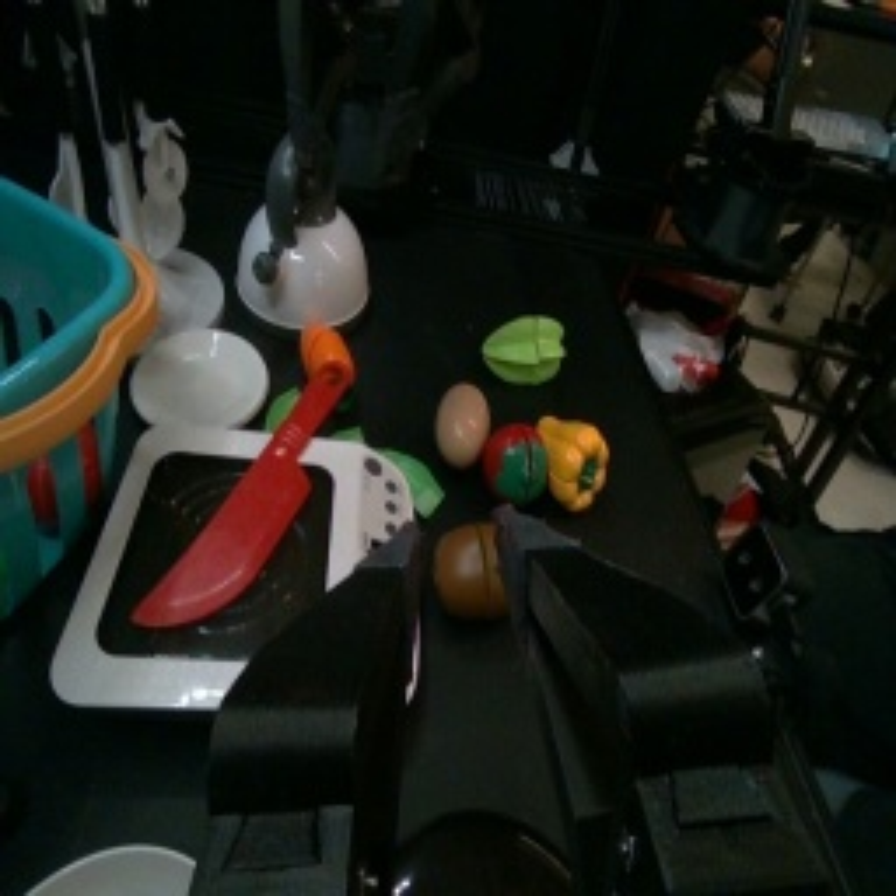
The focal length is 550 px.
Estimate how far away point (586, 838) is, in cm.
9.9
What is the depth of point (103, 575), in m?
0.30
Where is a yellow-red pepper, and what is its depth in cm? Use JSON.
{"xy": [575, 453], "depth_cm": 44.1}
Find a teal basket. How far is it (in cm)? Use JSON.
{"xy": [64, 292], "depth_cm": 33.6}
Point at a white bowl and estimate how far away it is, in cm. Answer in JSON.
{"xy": [197, 379], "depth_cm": 44.9}
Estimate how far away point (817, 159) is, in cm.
83.2
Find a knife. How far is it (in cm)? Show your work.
Location: (225, 558)
Opposite edges: (240, 487), (287, 523)
Span in the image = √((287 - 240)² + (523 - 487)²) = 59 px
Physical span ≈ 3.6 cm
Distance from the camera = focal length × physical span / span in the image = 550 × 3.6 / 59 = 33.6 cm
